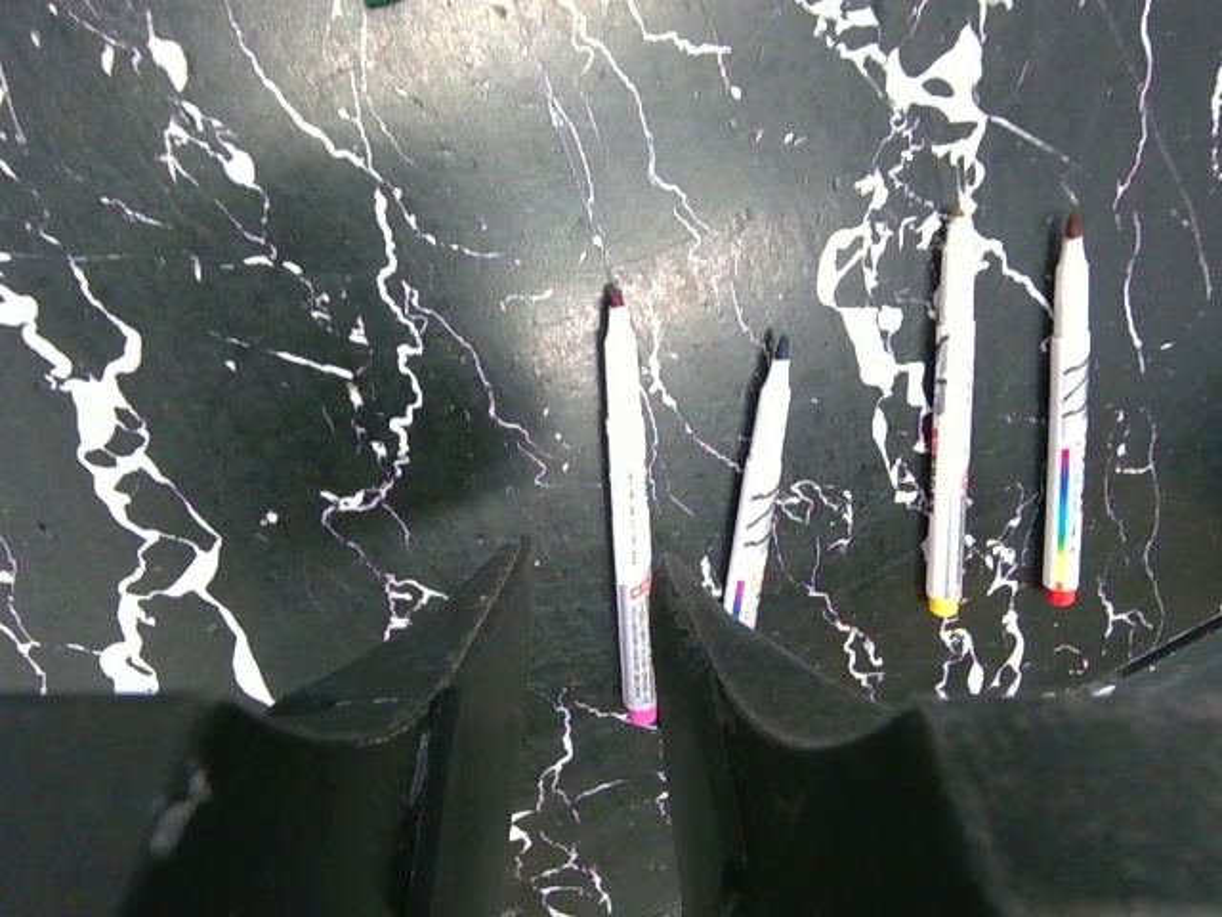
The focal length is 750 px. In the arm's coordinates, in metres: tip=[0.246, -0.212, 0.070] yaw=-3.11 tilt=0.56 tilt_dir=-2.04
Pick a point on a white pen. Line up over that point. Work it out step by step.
White pen: pixel (1072, 297)
Spot straight below the gripper: (532, 458)
Error right in the image ≈ 0.158 m
Error up in the image ≈ 0.037 m
Image right, in the arm's axes = (cos(yaw), sin(yaw)) = (cos(-3.11), sin(-3.11)) = (-1.000, -0.032)
Image up, in the arm's axes = (-sin(yaw), cos(yaw)) = (0.032, -1.000)
Move = error right * image right + error up * image up = 0.158 * (-1.000, -0.032) + 0.037 * (0.032, -1.000) = (-0.157, -0.042) m
Target = tip + move = (0.246, -0.212) + (-0.157, -0.042) = (0.089, -0.254) m
Length of the move = sqrt((-0.157)^2 + (-0.042)^2) = 0.163 m
Lined up before the move (within 0.02 m)? 0.163 >= 0.02, so no
